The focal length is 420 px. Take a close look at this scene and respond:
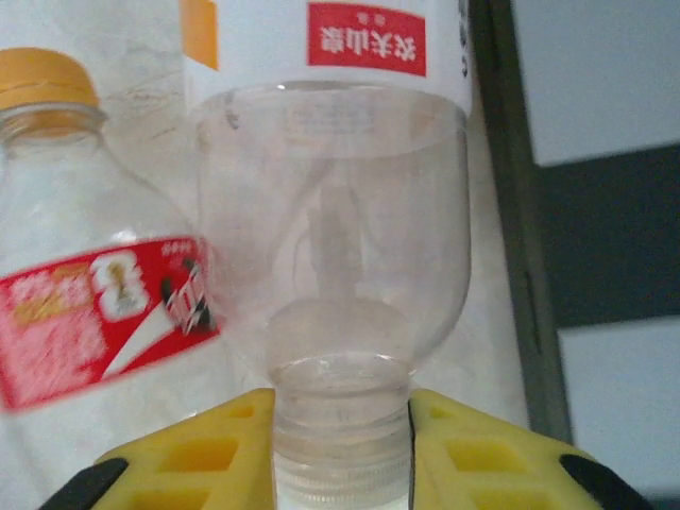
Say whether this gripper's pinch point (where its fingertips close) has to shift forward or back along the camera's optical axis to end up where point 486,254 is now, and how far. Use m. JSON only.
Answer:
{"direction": "forward", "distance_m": 0.043}

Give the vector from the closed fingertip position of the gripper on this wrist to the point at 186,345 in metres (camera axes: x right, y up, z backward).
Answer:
(-0.039, 0.012, -0.013)

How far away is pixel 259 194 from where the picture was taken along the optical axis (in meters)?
0.070

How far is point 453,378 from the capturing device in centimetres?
14.0

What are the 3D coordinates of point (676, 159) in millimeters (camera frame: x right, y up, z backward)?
(74, 21, -90)

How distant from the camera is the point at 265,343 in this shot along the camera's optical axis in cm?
7.3

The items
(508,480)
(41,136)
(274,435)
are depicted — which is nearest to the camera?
(508,480)

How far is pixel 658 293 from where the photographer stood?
0.303 ft

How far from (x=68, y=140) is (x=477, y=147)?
12.2 cm

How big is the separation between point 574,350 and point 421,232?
5.3cm

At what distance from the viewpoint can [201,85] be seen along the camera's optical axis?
0.237 ft

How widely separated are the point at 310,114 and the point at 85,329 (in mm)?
72

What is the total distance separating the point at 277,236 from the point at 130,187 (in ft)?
0.229

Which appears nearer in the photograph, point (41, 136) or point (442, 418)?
point (442, 418)

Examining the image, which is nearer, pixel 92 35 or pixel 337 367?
pixel 337 367

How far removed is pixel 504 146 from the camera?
11.5 cm

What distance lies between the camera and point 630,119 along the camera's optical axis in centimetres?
9.1

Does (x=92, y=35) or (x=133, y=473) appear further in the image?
(x=92, y=35)

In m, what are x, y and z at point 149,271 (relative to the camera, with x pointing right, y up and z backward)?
(-0.046, -0.004, -0.104)

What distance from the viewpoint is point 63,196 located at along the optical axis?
0.107 metres

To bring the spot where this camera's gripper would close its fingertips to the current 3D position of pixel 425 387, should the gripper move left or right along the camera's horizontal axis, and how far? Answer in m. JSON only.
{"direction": "right", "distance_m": 0.029}

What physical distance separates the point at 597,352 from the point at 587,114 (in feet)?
0.177

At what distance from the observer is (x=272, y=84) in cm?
6.7

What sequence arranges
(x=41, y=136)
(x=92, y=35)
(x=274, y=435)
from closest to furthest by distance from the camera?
(x=274, y=435) → (x=41, y=136) → (x=92, y=35)

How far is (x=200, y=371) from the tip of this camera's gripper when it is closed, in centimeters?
4.1

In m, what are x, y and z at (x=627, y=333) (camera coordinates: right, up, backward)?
(0.066, -0.017, -0.094)

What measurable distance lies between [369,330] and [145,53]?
0.138 m
